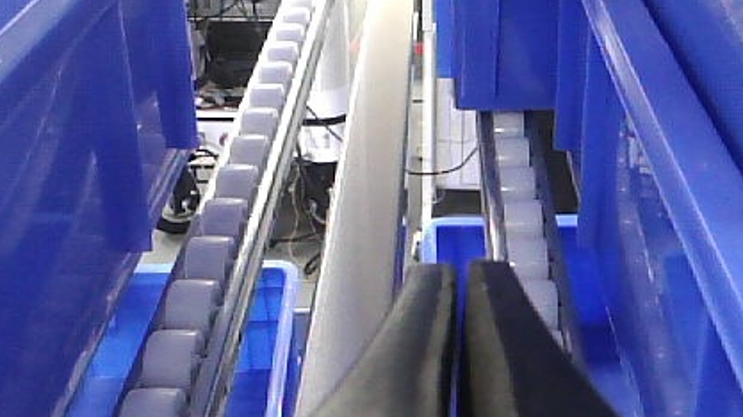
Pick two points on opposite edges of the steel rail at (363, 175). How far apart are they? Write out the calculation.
Physical size ≈ 4.1 cm
Endpoints: (337, 171), (403, 183)
Size in the image = √((403 − 337)² + (183 − 171)²) = 67 px
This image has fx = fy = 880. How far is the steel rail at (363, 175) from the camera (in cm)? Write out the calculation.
Depth = focal length × physical size ÷ size in the image = 880 × 4.1 ÷ 67 = 53.9 cm
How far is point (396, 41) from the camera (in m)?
0.68
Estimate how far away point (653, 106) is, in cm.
28.7
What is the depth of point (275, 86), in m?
0.66
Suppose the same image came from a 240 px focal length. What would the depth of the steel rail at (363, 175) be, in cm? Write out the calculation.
Depth = focal length × physical size ÷ size in the image = 240 × 4.1 ÷ 67 = 14.7 cm
